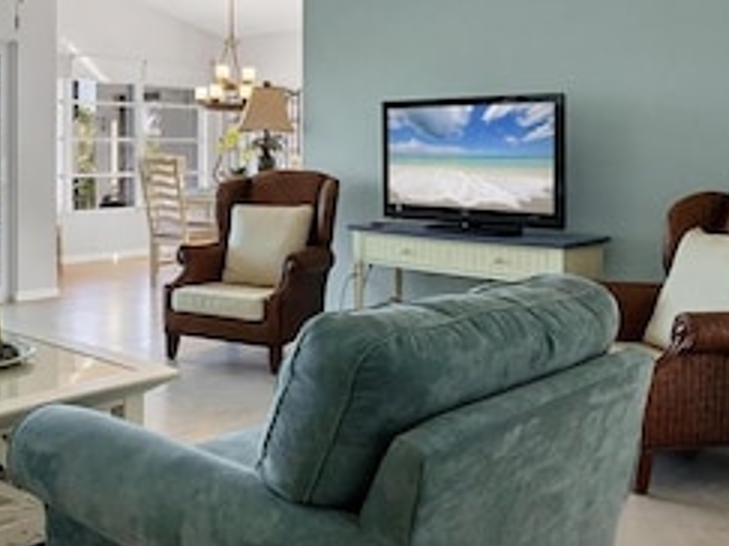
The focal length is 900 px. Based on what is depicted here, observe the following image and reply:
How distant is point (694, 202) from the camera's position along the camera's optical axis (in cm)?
419

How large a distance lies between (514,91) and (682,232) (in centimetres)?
133

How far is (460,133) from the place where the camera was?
4962mm

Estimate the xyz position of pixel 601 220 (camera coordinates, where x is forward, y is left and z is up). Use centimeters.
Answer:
(485, -115, 29)

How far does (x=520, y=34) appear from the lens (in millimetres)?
4998

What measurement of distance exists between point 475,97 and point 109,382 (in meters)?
2.98

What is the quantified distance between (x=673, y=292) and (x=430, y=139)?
171 centimetres

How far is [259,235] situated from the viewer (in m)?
5.08

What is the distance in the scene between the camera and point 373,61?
5.57 meters

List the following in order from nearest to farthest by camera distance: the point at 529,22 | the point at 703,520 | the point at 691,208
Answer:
the point at 703,520 < the point at 691,208 < the point at 529,22

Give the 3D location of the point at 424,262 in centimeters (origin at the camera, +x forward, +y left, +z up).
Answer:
(493, -29, 7)

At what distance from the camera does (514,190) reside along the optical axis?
480 centimetres

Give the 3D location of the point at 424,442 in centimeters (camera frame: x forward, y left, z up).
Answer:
(135, -7, -23)

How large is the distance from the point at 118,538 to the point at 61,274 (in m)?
6.93

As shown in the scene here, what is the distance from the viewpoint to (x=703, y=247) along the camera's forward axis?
12.6ft

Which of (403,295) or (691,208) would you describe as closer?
(691,208)

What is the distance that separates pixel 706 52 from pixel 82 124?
6.30 m

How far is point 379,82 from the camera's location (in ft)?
18.3

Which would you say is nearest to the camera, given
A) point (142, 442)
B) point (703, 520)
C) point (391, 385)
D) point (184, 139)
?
point (391, 385)

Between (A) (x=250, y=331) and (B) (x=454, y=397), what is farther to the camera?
(A) (x=250, y=331)

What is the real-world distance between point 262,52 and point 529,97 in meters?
6.43

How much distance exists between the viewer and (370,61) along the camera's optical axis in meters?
5.59

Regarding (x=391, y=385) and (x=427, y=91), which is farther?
(x=427, y=91)
